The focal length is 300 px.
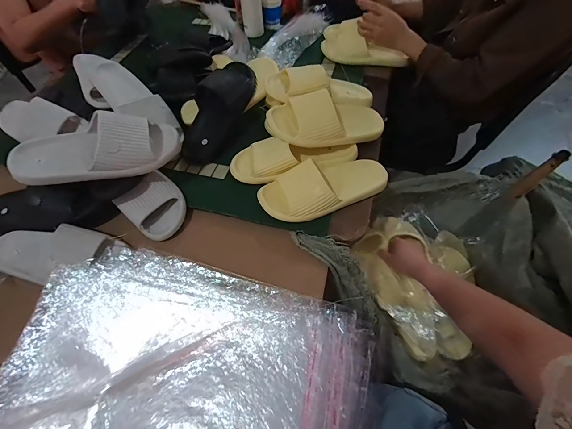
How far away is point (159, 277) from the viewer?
477 mm

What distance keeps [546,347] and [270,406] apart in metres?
0.35

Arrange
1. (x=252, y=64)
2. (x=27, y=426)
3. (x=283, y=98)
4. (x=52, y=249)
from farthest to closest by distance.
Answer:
(x=252, y=64)
(x=283, y=98)
(x=52, y=249)
(x=27, y=426)

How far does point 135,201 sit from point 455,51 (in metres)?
0.86

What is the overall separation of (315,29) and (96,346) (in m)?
1.00

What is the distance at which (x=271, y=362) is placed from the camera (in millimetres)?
414

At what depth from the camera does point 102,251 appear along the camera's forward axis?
0.50 metres

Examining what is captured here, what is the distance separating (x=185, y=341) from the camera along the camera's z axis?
0.43 m

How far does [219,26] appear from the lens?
0.98 metres

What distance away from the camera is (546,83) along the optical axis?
2.322 feet

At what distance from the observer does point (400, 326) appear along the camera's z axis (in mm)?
617

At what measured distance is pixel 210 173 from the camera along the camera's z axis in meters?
0.63

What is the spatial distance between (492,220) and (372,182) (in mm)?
390

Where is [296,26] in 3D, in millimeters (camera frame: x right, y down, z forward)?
(32, -593, 905)

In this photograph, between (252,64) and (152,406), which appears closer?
(152,406)

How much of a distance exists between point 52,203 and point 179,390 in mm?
405

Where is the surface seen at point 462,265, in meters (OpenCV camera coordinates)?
(0.444, 0.127, 0.774)

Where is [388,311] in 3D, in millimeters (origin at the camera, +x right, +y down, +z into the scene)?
(204, 194, 612)

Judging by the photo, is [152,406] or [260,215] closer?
[152,406]

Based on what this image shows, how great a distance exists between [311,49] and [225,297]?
0.78m

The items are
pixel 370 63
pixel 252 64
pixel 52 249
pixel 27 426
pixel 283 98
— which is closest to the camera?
pixel 27 426

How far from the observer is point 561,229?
0.62 m

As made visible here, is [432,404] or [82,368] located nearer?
[82,368]
